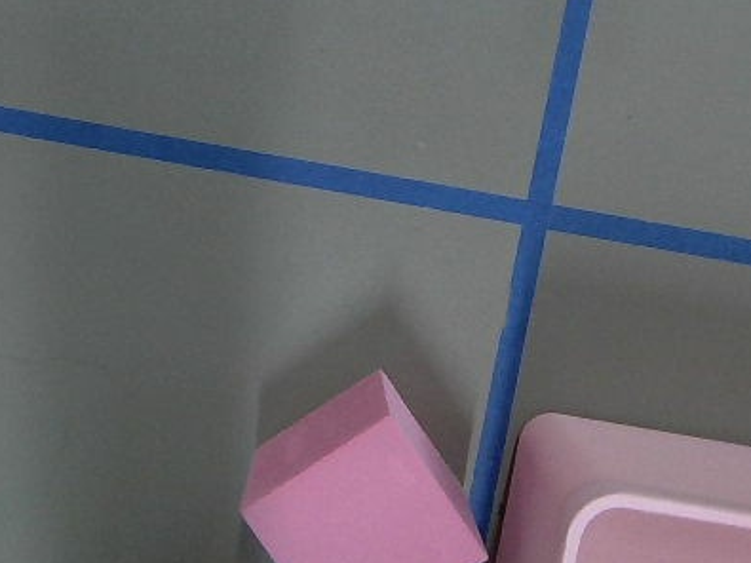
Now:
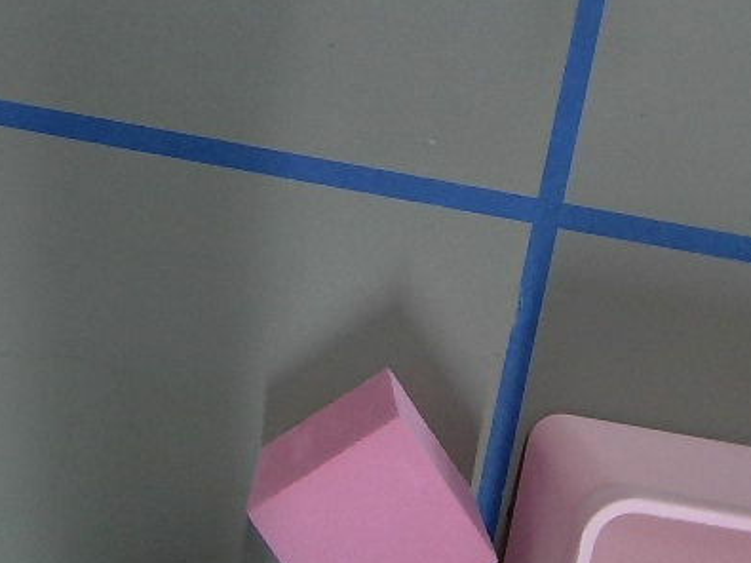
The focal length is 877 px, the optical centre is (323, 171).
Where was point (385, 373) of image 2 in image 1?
[377, 374]
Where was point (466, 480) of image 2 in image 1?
[458, 478]
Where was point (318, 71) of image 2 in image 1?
[309, 76]
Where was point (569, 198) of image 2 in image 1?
[558, 200]
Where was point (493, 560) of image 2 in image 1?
[483, 557]
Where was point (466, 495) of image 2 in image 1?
[458, 493]
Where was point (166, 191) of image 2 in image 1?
[160, 195]
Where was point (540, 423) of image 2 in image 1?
[531, 422]
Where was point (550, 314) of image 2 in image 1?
[540, 315]
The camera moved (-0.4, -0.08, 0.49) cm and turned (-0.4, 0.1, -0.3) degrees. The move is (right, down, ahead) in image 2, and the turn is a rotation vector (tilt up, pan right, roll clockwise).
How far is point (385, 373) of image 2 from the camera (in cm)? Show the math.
Same point in image 1: (377, 374)
Lens distortion: small
Corrected for the turn = (377, 374) rotated by (0.4, -0.1, 0.3) degrees = (374, 368)
Parallax in x = 374 - 385 = -11 px
Pixels from centre = 374 - 323 = 51 px
Depth = (focal length * move right - pixels from centre * move ahead) / parallax = (877 * (-0.4) - 51 * 0.49) / (-11) = (-350.8 - 24.99) / (-11) = -375.79 / (-11) = 34.2 cm
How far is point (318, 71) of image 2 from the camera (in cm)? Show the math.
Same point in image 1: (309, 76)
Lens distortion: small
Corrected for the turn = (309, 76) rotated by (0.4, -0.1, 0.3) degrees = (308, 70)
Parallax in x = 308 - 318 = -10 px
Pixels from centre = 308 - 323 = -15 px
Depth = (focal length * move right - pixels from centre * move ahead) / parallax = (877 * (-0.4) - (-15) * 0.49) / (-10) = (-350.8 - (-7.35)) / (-10) = -343.45 / (-10) = 34.3 cm
